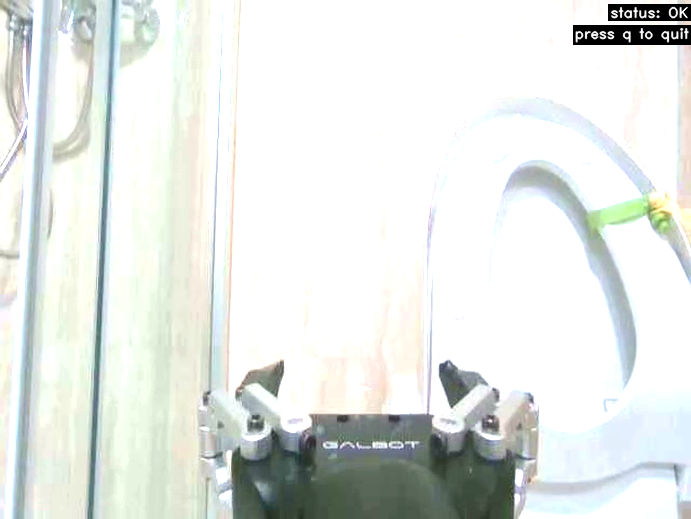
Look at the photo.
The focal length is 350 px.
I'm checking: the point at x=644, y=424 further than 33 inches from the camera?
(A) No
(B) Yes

A

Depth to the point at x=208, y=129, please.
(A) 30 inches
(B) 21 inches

A

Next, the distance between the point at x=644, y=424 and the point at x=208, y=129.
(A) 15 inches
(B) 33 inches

B

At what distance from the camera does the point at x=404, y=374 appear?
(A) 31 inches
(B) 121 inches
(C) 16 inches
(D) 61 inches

A

